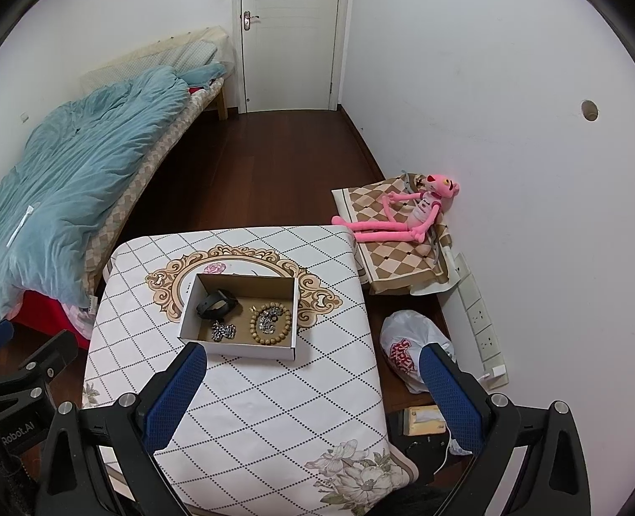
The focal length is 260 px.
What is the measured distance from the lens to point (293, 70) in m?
1.812

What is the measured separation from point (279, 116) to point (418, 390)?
7.416 feet

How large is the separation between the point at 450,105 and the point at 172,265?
949 mm

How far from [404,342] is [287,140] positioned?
1584 millimetres

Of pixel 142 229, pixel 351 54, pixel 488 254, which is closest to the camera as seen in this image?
pixel 488 254

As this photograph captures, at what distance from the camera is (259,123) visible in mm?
1921

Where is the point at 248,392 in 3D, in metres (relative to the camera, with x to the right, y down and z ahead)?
(-0.108, 0.211, 0.353)

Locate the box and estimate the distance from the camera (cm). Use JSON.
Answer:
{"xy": [239, 317], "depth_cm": 43.1}

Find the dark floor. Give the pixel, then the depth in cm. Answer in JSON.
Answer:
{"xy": [264, 163], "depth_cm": 151.7}

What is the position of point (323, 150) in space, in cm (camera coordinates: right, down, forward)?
(4.1, -74.4, 166.4)

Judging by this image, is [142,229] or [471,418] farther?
[142,229]

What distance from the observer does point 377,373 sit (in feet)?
1.275

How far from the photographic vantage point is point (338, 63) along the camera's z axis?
70.16 inches

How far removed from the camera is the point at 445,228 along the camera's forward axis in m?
0.811

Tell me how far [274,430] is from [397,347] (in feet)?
1.616

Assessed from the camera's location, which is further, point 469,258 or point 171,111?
point 171,111

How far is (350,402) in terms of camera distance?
35.4 centimetres

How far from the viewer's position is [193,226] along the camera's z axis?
115.7 centimetres

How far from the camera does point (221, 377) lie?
1.192 ft
